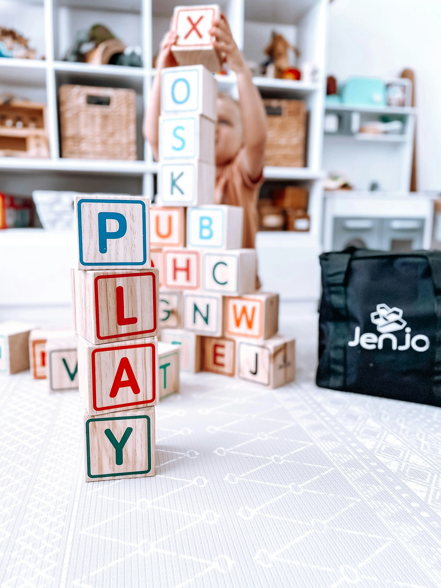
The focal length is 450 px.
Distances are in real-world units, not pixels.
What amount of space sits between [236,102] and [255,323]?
799 mm

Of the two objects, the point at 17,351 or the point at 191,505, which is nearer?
the point at 191,505

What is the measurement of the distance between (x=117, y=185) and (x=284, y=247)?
3.03 ft

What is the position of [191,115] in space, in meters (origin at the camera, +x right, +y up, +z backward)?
(-0.08, 0.47, -1.19)

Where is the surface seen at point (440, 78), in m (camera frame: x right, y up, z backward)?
(1.26, 1.23, -2.58)

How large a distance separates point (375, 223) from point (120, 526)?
1.98 meters

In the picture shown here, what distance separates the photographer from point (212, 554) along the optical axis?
0.59 metres

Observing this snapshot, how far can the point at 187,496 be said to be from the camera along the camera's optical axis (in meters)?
0.71

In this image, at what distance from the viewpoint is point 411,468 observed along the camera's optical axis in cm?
80

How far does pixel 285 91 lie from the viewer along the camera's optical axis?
220cm

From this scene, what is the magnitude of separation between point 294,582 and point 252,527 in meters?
0.11

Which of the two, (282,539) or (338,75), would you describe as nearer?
(282,539)

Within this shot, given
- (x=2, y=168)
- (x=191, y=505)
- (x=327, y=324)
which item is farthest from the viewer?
(x=2, y=168)

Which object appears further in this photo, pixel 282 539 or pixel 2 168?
pixel 2 168

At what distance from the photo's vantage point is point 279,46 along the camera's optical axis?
6.99ft

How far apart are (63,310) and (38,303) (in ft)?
0.36

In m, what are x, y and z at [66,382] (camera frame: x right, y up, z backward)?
(-0.39, -0.23, -1.15)

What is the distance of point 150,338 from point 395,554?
1.56 ft

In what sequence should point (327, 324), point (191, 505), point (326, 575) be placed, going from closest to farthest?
point (326, 575) < point (191, 505) < point (327, 324)

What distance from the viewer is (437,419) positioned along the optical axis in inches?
40.1

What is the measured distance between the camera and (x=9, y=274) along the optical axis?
1908 mm

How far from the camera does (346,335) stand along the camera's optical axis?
116cm

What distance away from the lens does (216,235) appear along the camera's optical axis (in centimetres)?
123
